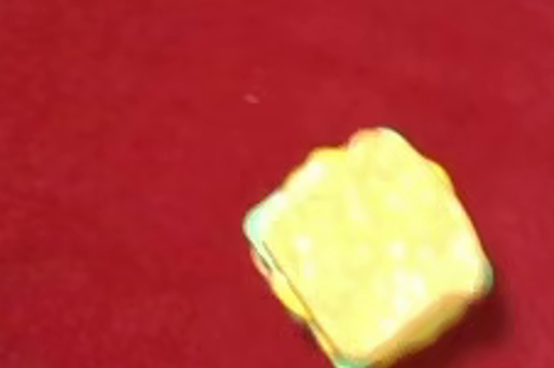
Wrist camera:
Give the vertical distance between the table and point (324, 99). 0.0 inches.
